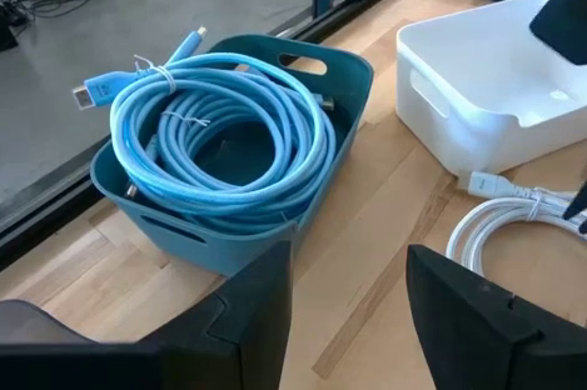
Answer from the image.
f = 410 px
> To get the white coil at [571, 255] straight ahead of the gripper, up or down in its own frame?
down
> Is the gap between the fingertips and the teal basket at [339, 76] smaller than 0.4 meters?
Yep.
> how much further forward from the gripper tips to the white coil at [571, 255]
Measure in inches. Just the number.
6.7
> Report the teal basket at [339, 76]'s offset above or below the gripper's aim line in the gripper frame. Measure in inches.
up: 1.0
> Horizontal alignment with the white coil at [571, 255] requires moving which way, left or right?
right
